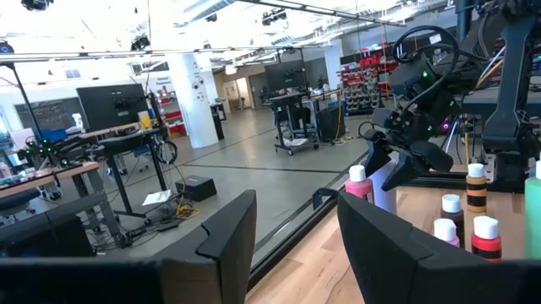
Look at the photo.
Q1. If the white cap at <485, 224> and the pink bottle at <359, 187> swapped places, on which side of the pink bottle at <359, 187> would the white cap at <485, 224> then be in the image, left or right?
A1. left

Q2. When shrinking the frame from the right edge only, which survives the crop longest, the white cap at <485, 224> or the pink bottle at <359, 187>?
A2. the pink bottle

